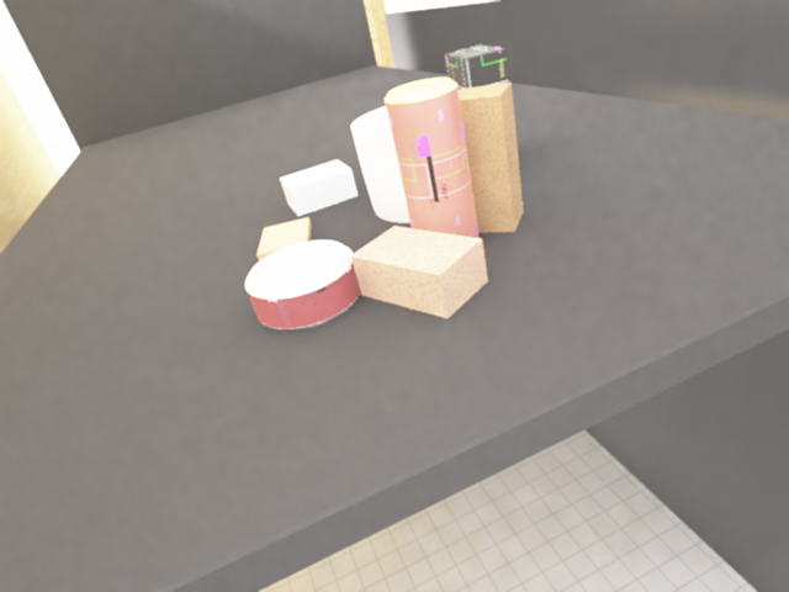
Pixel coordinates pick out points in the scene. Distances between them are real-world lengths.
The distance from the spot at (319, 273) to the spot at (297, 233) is 15.9cm.
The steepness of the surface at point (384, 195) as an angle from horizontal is 87°.
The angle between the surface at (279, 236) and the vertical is 90°.
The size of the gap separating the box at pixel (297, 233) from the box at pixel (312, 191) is 3.6cm.
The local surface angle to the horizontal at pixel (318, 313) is 89°.
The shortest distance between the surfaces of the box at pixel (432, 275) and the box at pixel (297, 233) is 11.2cm.
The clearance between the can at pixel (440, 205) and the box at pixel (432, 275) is 0.5cm.
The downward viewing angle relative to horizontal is 30°.
